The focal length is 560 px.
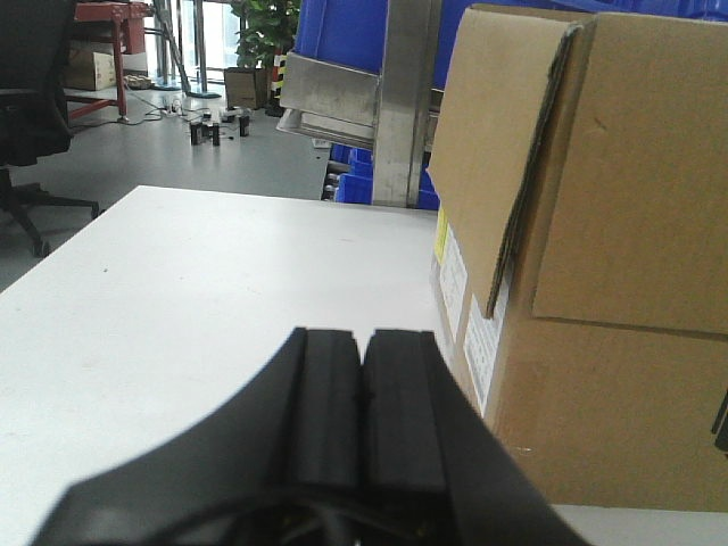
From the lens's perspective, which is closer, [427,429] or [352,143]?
[427,429]

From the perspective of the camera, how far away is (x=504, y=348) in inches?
10.70

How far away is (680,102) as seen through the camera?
219 millimetres

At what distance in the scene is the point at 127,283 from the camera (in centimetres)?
48.8

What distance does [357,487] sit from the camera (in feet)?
0.24

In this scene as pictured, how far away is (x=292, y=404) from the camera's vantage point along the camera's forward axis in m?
0.08

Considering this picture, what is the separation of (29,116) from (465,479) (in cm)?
206.7

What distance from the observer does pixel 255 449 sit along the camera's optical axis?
0.231 ft

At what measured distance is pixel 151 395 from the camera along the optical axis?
0.36 m

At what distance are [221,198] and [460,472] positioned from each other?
0.67m

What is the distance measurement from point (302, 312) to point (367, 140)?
345mm

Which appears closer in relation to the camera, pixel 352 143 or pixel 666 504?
pixel 666 504

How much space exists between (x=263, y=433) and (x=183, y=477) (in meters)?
0.01

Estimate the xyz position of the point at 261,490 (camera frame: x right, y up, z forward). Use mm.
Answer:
(-10, -28, 63)

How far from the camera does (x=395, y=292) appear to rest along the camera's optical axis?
0.51m

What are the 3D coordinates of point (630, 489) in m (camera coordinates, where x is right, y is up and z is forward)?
(0.151, -0.133, 0.303)

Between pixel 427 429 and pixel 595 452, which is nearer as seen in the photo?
pixel 427 429

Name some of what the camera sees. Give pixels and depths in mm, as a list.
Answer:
- shelf (340, 96): 725 mm
- box (614, 284): 250 mm
